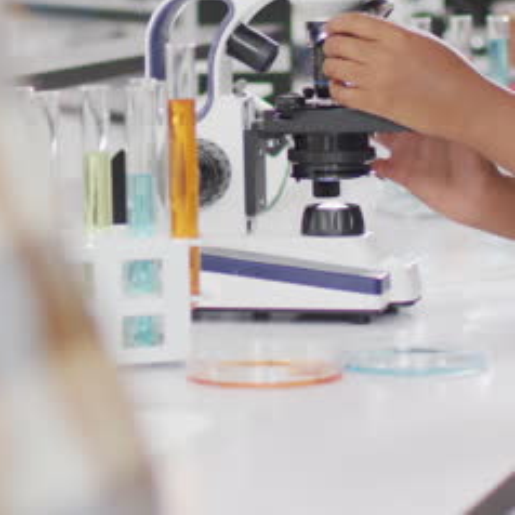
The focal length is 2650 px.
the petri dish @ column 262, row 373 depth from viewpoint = 1.53 meters
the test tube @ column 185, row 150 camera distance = 1.59 meters
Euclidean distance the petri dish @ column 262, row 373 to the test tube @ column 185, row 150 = 0.15 meters
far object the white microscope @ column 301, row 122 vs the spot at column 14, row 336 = The white microscope @ column 301, row 122
